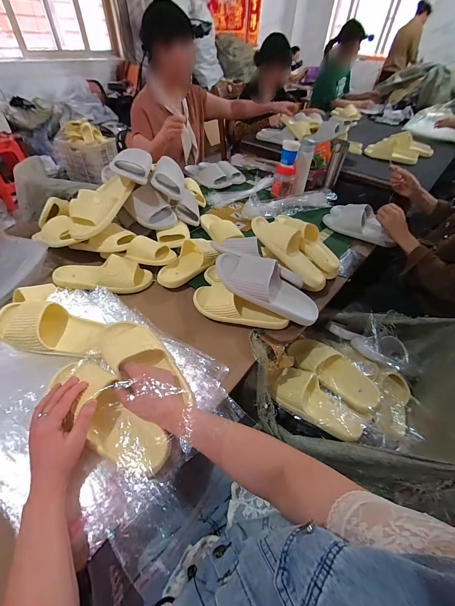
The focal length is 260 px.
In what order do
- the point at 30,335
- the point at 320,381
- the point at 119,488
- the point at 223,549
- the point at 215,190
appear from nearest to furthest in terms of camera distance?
the point at 223,549
the point at 119,488
the point at 30,335
the point at 320,381
the point at 215,190

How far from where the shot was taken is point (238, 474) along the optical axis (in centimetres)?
39.8

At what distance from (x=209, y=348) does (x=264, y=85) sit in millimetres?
1907

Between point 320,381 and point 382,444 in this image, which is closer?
point 382,444

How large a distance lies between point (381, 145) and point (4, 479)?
6.238ft

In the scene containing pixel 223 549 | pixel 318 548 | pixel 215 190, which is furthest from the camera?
pixel 215 190

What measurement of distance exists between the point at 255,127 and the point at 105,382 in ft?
6.127

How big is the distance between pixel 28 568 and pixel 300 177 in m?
1.359

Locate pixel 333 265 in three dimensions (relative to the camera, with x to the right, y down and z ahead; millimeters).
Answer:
(313, -110, 760)

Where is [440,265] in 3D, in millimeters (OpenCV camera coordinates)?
(627, -110, 757)

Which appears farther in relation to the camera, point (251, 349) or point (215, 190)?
point (215, 190)

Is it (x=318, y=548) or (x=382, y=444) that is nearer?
(x=318, y=548)

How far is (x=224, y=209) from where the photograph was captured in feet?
3.486

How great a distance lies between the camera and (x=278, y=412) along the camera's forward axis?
2.183 feet

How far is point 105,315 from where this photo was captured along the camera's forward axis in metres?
0.612

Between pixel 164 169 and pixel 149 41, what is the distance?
677 mm

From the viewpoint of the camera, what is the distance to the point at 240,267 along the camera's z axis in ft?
2.054

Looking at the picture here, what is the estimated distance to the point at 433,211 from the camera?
103.8 centimetres

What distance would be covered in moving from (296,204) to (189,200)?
1.522ft

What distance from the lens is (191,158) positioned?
4.511ft

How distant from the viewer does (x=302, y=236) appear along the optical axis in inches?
29.71

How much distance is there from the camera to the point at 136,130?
120.8 centimetres

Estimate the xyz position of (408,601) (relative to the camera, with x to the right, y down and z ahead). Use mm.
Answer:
(124, 204, 176)
